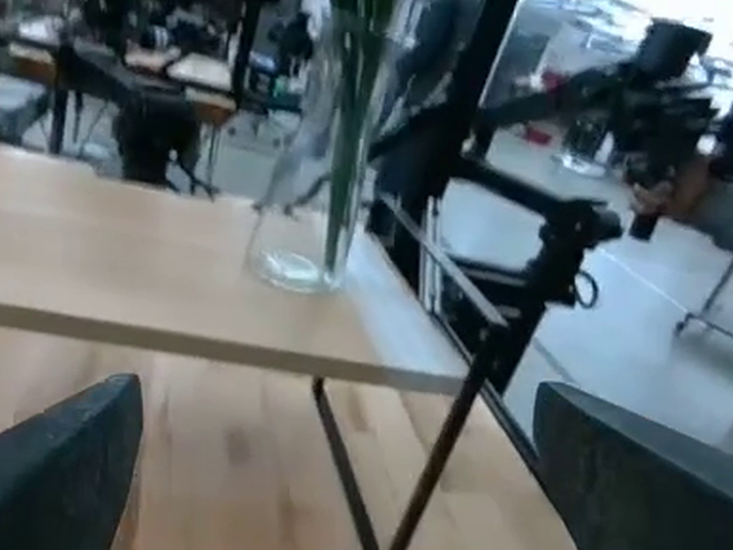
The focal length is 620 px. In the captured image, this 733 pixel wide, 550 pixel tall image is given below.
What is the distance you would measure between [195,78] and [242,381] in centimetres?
144.0

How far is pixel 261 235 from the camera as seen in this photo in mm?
351

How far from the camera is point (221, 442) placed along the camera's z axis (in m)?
0.414

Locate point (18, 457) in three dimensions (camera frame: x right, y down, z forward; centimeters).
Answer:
(-4.0, 2.1, 6.6)

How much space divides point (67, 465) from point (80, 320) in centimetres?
19.9

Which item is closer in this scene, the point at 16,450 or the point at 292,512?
the point at 16,450

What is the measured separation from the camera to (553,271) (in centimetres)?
91.4

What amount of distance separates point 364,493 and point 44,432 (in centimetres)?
36.7

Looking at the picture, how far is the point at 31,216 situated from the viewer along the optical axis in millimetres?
314

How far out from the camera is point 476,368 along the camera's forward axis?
0.306 metres

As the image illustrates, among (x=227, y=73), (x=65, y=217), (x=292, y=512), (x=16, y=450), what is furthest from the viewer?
(x=227, y=73)

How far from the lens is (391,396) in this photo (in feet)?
1.762

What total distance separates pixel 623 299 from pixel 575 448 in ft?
12.965

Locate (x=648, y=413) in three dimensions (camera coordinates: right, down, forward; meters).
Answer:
(1.118, 0.561, 2.588)

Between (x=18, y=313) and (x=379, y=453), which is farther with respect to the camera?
(x=379, y=453)

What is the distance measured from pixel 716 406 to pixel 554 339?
722 mm

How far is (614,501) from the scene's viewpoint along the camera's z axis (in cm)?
9.0

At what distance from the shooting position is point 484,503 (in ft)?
1.464

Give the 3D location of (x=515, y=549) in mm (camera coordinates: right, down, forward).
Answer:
(97, 182, 413)

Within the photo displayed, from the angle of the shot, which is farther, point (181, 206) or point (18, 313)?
point (181, 206)

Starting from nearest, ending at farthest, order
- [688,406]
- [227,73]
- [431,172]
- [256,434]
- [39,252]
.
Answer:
[39,252] → [256,434] → [431,172] → [227,73] → [688,406]

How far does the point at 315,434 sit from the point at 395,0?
297 millimetres

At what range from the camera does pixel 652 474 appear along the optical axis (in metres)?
0.083
